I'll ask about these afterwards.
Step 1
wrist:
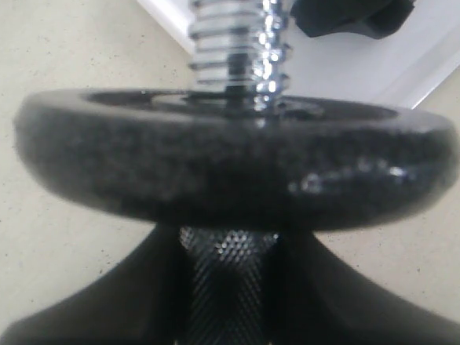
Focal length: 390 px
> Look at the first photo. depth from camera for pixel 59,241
9.0 inches
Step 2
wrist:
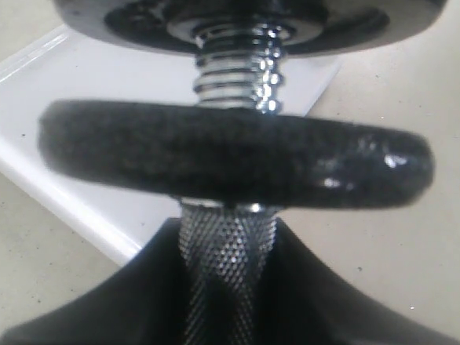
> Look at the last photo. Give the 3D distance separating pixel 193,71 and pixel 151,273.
10.2 inches
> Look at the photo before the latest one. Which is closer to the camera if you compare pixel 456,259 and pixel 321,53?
pixel 456,259
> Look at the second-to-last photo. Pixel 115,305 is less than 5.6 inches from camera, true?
yes
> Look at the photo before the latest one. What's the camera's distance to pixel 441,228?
8.7 inches
